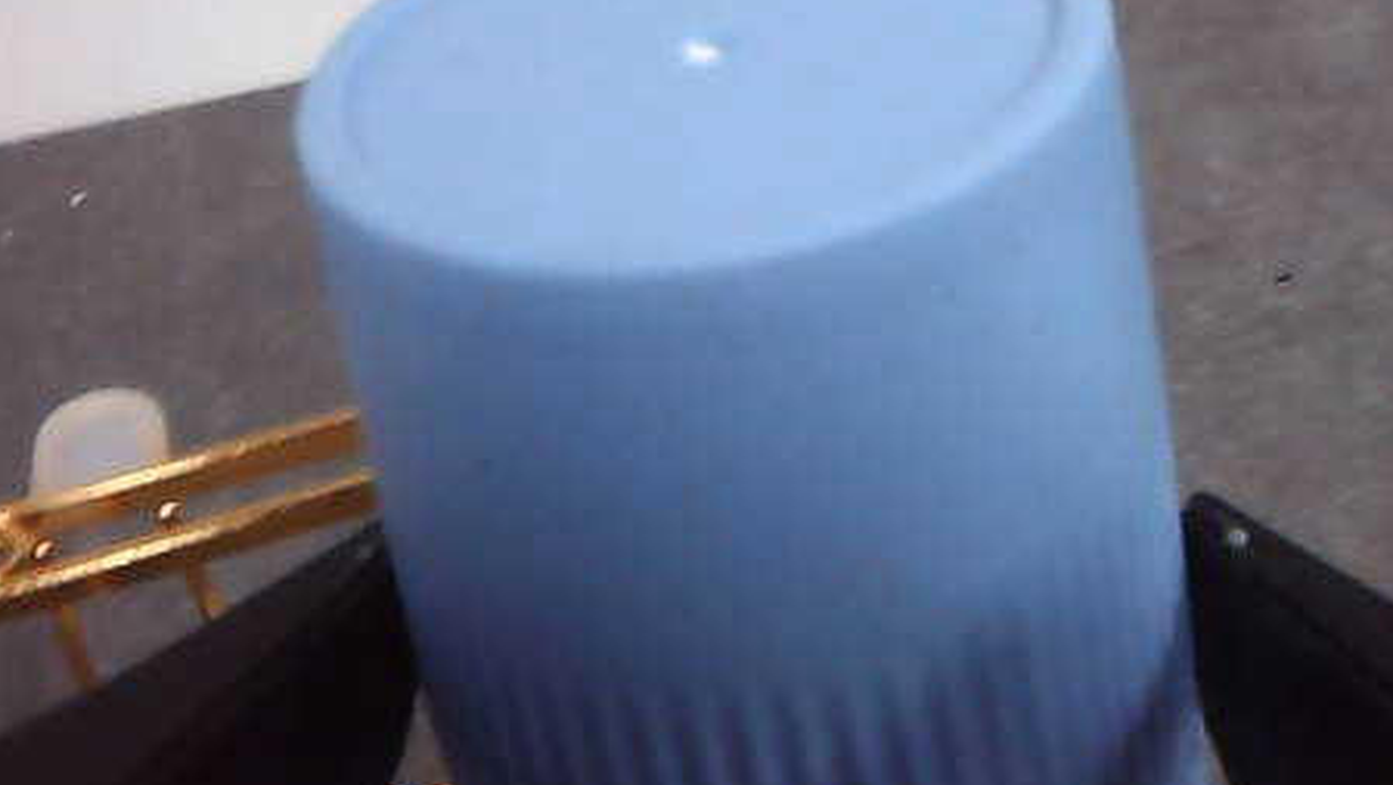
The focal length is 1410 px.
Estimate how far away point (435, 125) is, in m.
0.09
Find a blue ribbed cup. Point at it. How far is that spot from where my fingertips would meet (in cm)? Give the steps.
Where the fingertips would meet: at (804, 547), depth ≈ 13.3 cm
Blue ribbed cup: at (724, 184), depth ≈ 8.5 cm
Forward = object depth − fingertip depth = 8.5 − 13.3 = -4.8 cm
Right of the fingertips ≈ -0.5 cm
Down from the fingertips ≈ -3.2 cm
Total distance = √(forward² + right² + down²) = √((-4.8)² + (-0.5)² + (-3.2)²) = 5.8 cm
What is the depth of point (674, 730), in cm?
9.2
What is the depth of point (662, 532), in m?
0.09
